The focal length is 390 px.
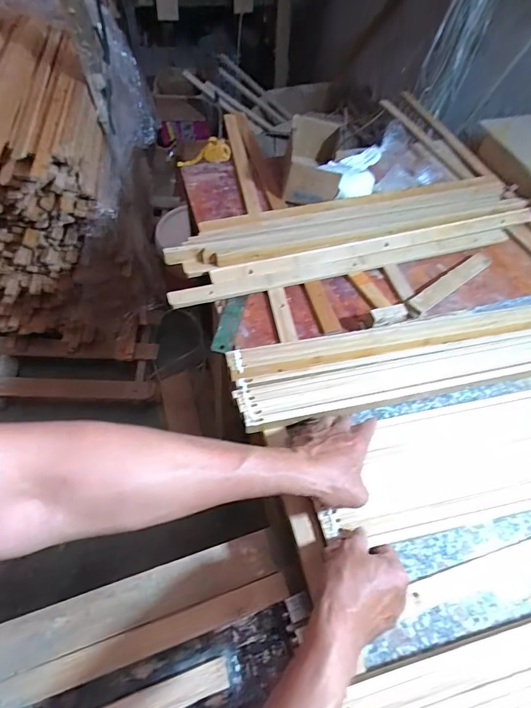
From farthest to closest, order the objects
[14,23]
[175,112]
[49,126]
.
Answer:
[175,112] → [14,23] → [49,126]

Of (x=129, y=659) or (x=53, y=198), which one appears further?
(x=53, y=198)

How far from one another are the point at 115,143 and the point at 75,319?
1.921ft

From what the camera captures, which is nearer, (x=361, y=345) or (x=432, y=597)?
(x=432, y=597)

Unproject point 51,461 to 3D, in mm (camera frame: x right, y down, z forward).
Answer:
(-149, 75, 270)

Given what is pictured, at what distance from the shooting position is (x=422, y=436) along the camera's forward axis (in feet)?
1.75

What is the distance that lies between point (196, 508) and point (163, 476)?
0.06 meters

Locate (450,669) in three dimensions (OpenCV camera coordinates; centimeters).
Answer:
(18.2, 31.1, 38.4)

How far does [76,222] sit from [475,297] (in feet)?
3.33

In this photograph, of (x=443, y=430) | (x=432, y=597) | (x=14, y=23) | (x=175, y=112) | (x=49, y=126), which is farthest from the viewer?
(x=175, y=112)

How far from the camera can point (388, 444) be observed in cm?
52.2

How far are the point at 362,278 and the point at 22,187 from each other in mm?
817

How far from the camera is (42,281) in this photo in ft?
4.03

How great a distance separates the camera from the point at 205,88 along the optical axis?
1597 millimetres

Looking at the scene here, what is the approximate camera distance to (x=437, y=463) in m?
0.52

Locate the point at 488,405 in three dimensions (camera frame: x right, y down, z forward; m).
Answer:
(0.323, 0.075, 0.563)

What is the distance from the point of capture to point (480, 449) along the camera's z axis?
0.53 m

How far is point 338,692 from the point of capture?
0.937 ft

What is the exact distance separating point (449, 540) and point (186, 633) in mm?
347

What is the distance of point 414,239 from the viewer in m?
0.77

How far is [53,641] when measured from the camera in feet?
1.52

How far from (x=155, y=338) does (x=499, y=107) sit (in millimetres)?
1344

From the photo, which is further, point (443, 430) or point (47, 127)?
point (47, 127)
